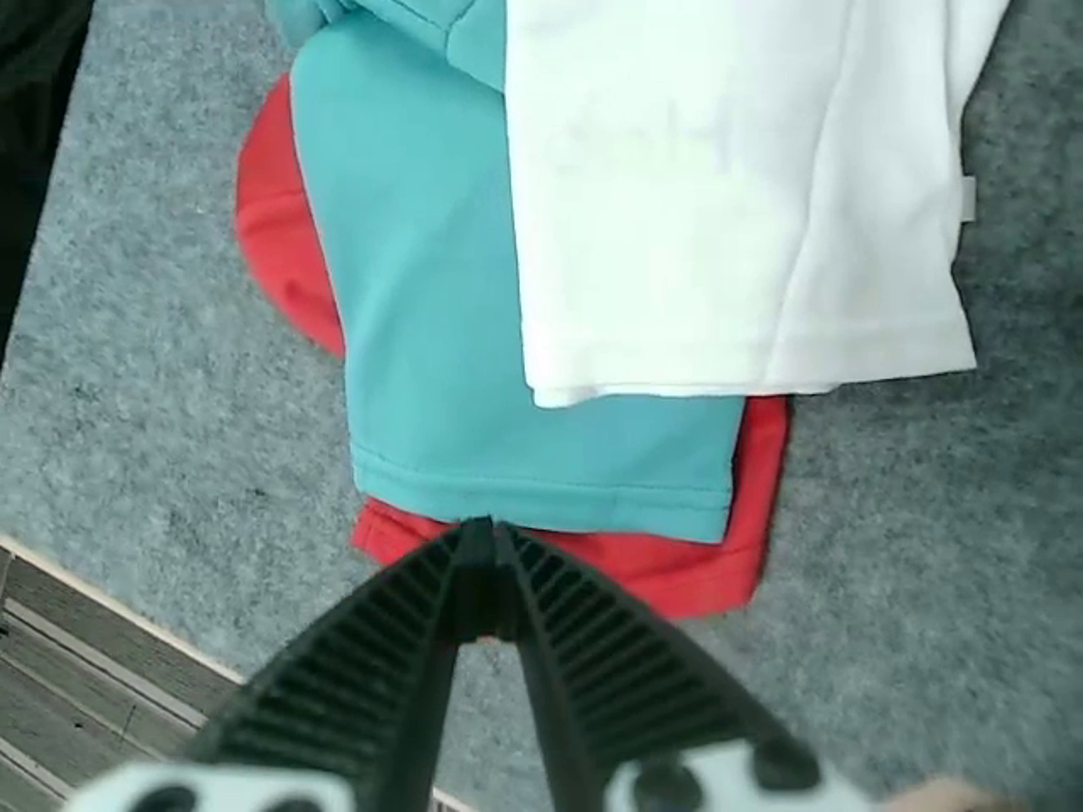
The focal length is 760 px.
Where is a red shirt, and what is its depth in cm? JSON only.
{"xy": [288, 219], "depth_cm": 28.9}
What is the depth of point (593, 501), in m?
0.25
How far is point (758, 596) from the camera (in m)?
0.26
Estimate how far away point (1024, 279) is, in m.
0.23
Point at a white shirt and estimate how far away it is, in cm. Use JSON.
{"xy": [730, 186], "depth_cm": 20.5}
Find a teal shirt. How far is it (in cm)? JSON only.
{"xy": [440, 307], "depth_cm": 23.2}
